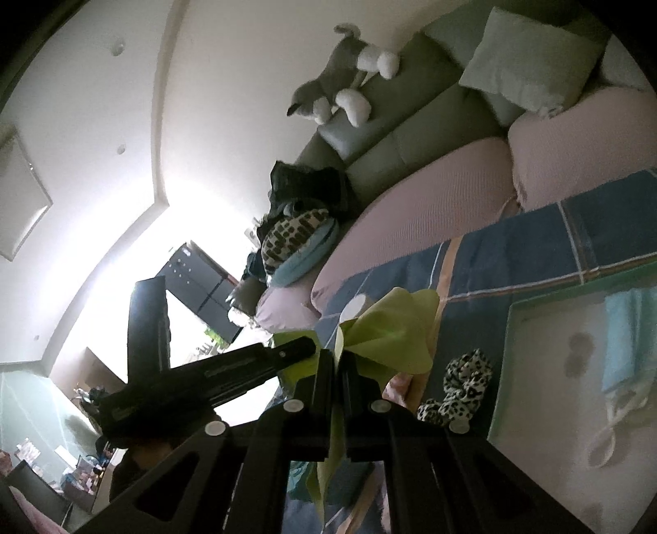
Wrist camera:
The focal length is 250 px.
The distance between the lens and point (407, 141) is 0.84 m.
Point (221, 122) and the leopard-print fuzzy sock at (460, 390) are 2.22 m apart.
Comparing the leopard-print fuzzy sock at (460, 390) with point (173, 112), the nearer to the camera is the leopard-print fuzzy sock at (460, 390).
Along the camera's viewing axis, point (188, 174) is 2.33 m out.
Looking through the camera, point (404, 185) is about 0.87 m away.
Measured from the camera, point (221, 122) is 1.55 m away.
